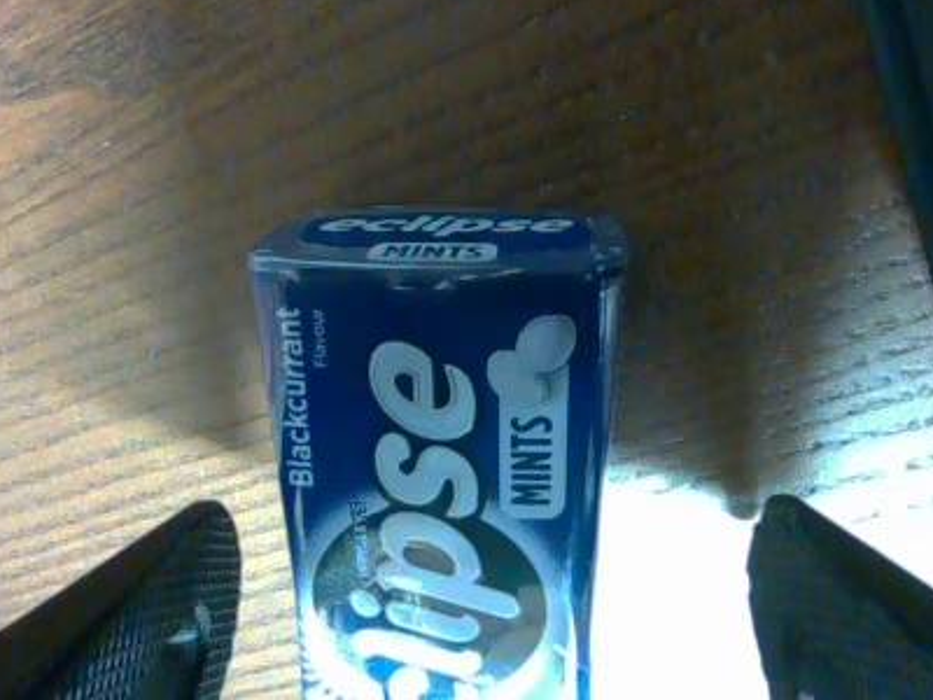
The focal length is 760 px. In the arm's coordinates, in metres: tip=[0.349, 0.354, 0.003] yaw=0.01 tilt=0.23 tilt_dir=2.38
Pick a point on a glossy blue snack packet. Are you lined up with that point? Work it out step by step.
Glossy blue snack packet: pixel (437, 311)
Spot straight below the gripper: (488, 554)
Gap right in the image ~ -0.003 m
Gap up in the image ~ 0.036 m
Image right, in the arm's axes = (cos(yaw), sin(yaw)) = (cos(0.01), sin(0.01)) = (1.000, 0.010)
Image up, in the arm's axes = (-sin(yaw), cos(yaw)) = (-0.010, 1.000)
Move = gap right * image right + gap up * image up = -0.003 * (1.000, 0.010) + 0.036 * (-0.010, 1.000) = (-0.003, 0.036) m
New position = tip + move = (0.349, 0.354) + (-0.003, 0.036) = (0.346, 0.390) m
Length of the move = sqrt((-0.003)**2 + 0.036**2) = 0.036 m
Lined up (within 0.02 m)? 0.036 >= 0.02, so no
